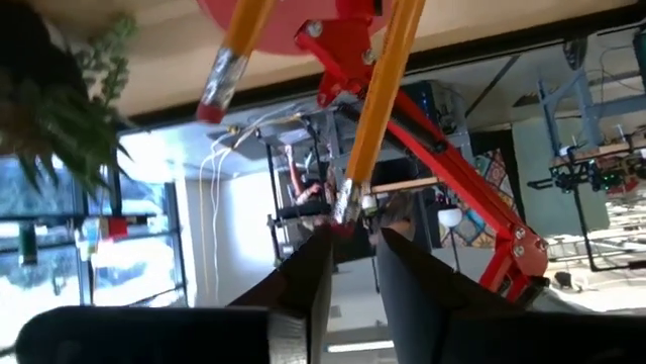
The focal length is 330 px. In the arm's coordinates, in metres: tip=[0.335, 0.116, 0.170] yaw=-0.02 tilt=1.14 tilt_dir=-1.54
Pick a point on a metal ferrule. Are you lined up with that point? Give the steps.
Metal ferrule: at (229, 65)
Going straight down, the gripper lands: above the picture
Error right in the picture ≈ -0.029 m
Error up in the picture ≈ 0.033 m (measured in the arm's xy plane; from this camera angle, the point appears below the landing spot)
Picture right, in the arm's axes = (cos(yaw), sin(yaw)) = (cos(-0.02), sin(-0.02)) = (1.000, -0.020)
Picture up, in the arm's axes = (-sin(yaw), cos(yaw)) = (0.020, 1.000)
Move = error right * picture right + error up * picture up = -0.029 * (1.000, -0.020) + 0.033 * (0.020, 1.000) = (-0.028, 0.034) m
Goal = tip + move = (0.335, 0.116) + (-0.028, 0.034) = (0.307, 0.150) m
Distance to move = sqrt((-0.028)^2 + 0.034^2) = 0.044 m
Lined up (within 0.02 m)? 0.044 >= 0.02, so no
